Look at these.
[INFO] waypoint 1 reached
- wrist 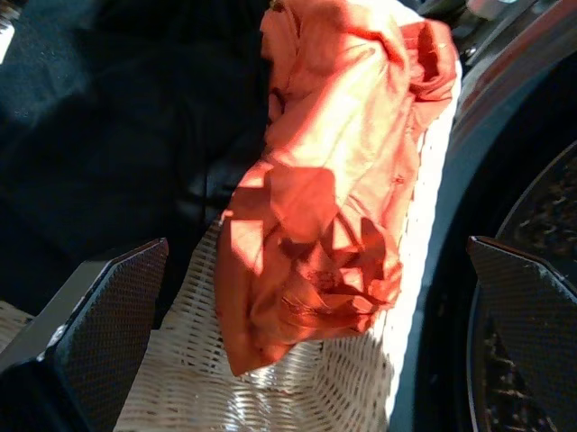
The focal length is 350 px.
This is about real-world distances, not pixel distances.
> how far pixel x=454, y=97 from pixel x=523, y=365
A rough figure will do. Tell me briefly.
approx 7in
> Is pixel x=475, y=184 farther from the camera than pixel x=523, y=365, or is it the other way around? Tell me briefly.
It's pixel x=475, y=184.
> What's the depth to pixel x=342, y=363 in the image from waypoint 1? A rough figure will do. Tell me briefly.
Looks like 10in.
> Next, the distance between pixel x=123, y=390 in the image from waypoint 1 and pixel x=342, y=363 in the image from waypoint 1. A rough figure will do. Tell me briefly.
8in or so.
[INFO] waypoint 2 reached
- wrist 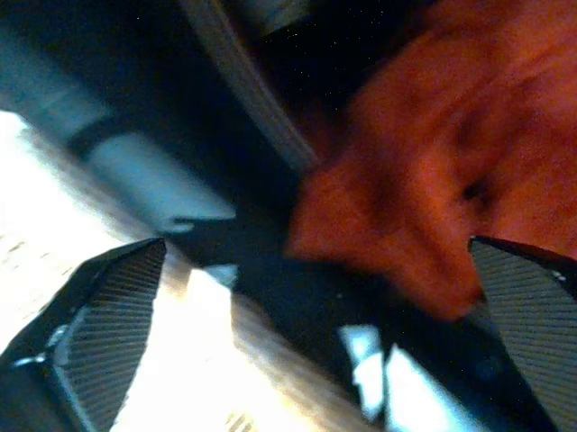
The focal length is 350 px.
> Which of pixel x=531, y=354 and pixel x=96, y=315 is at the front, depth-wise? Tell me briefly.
The nearer one is pixel x=96, y=315.
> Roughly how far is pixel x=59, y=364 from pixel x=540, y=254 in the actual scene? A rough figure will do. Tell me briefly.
Around 4in.
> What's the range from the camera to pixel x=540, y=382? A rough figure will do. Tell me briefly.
Maybe 3in.
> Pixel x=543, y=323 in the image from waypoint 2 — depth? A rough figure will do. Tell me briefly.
Pixel x=543, y=323 in the image from waypoint 2 sits about 3in away.
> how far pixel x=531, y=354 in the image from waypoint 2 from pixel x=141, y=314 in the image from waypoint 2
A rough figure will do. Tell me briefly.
Around 4in, point to point.
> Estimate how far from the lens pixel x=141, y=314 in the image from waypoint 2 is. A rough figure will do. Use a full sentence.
The camera is 3in from pixel x=141, y=314 in the image from waypoint 2.
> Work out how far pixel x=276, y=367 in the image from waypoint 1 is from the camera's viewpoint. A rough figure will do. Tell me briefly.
10in or so.
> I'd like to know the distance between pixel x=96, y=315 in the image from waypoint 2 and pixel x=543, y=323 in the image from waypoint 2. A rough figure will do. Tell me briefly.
Estimated: 4in.
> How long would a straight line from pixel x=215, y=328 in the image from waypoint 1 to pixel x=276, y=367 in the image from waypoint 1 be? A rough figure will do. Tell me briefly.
Around 2in.
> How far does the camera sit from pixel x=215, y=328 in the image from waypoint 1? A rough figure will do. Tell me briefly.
It's roughly 10in from the lens.
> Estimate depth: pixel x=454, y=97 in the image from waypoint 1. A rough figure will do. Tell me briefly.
The depth is 9in.
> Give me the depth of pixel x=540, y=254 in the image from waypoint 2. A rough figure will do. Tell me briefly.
Maybe 4in.
